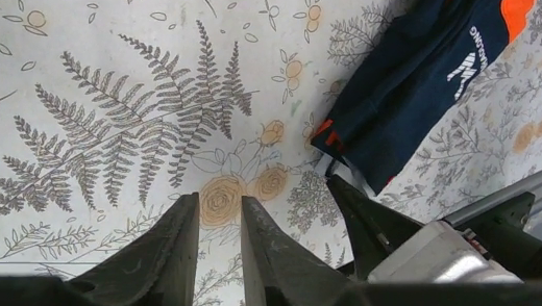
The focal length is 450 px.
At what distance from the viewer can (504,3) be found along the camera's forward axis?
0.344m

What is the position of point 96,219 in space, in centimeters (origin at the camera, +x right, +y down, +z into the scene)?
(-10.0, 3.8, 24.6)

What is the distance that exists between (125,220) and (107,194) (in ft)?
0.073

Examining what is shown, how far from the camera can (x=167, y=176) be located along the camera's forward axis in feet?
0.867

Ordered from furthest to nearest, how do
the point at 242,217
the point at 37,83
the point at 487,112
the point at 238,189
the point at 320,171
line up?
the point at 487,112
the point at 320,171
the point at 238,189
the point at 37,83
the point at 242,217

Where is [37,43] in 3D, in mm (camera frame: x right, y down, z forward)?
(-106, -50, 191)

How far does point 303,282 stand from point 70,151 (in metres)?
0.181

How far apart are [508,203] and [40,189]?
543 millimetres

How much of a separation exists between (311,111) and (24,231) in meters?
0.195

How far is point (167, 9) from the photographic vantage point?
8.78 inches

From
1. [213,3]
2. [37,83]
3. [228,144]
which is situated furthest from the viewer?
[228,144]

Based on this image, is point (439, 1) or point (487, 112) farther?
point (487, 112)

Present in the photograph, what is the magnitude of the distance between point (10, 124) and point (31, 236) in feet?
0.214

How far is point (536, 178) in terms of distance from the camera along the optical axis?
2.014 ft

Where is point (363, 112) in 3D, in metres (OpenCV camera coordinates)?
(0.060, -0.027, 0.306)

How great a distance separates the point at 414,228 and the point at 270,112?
0.110m

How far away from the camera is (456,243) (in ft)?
0.753

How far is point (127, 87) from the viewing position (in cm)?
22.6

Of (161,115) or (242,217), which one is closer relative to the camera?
(242,217)

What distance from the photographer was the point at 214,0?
0.237 metres

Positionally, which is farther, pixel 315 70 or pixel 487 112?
pixel 487 112

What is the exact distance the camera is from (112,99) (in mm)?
224

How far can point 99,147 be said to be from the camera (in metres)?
0.231
